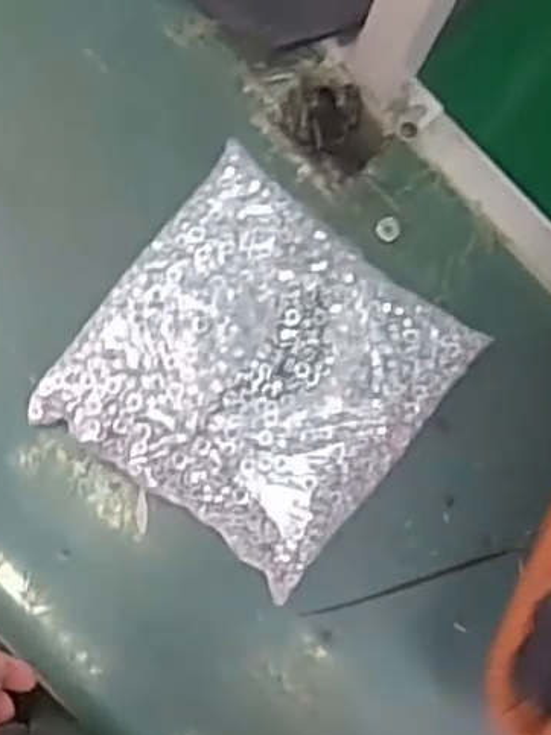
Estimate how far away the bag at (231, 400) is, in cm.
71.1
